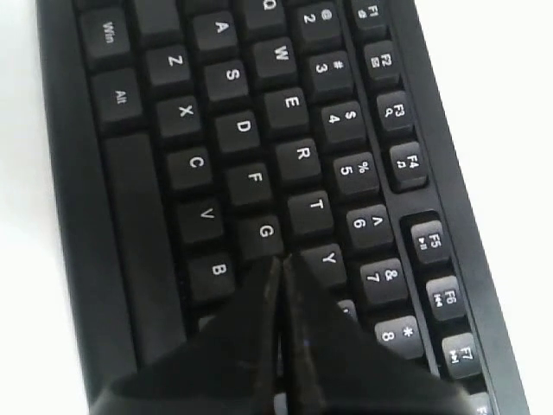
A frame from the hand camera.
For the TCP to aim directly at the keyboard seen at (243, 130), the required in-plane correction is 13 millimeters to the left and 41 millimeters up.
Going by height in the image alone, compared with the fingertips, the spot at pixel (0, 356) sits lower.
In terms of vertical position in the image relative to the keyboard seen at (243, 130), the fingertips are further down.
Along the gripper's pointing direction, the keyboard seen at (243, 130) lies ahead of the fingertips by 48 millimeters.
